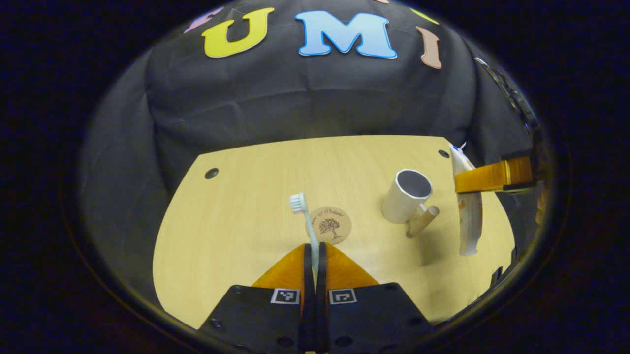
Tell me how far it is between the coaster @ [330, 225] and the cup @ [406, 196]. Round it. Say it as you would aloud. eighteen centimetres
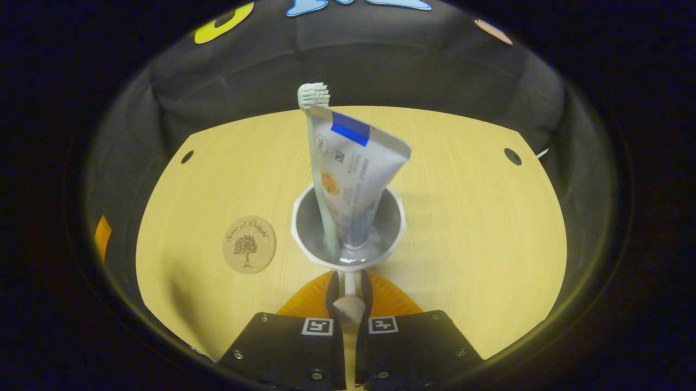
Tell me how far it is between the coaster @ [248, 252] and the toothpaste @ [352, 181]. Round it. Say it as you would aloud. twenty centimetres
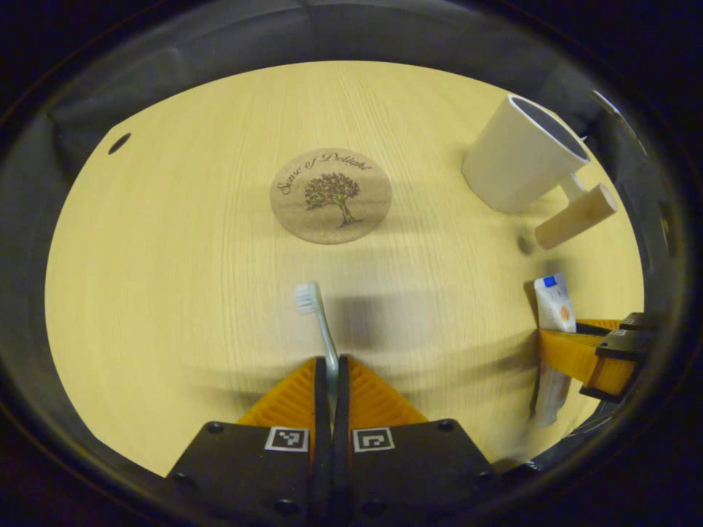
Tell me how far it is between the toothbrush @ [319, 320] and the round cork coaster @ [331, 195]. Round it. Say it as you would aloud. twelve centimetres
